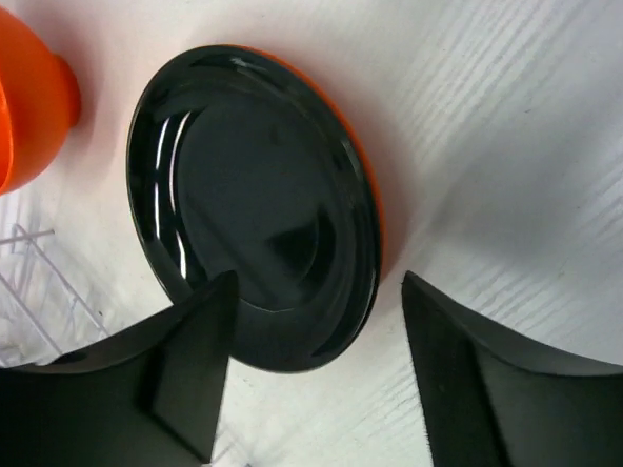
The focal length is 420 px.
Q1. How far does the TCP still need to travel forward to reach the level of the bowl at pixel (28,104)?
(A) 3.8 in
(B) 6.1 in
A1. (A)

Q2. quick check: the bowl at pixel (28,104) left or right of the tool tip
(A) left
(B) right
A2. (A)

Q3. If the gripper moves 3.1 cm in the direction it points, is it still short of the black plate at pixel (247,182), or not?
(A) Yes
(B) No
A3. (A)

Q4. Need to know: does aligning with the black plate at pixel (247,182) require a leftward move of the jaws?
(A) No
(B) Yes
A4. (B)

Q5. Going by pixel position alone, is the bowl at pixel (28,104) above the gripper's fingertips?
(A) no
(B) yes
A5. (B)

